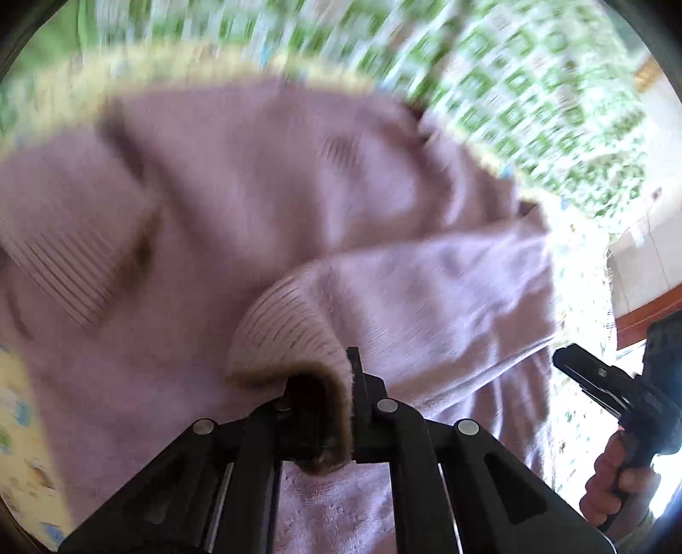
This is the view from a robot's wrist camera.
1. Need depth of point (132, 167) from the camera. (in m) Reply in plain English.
The depth of point (132, 167) is 0.127 metres.
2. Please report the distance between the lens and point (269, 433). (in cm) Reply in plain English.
Along the camera's viewing axis, point (269, 433) is 6.3 centimetres out.
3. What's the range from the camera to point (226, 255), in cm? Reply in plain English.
The depth of point (226, 255) is 13.4 centimetres.
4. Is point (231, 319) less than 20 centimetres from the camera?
Yes.
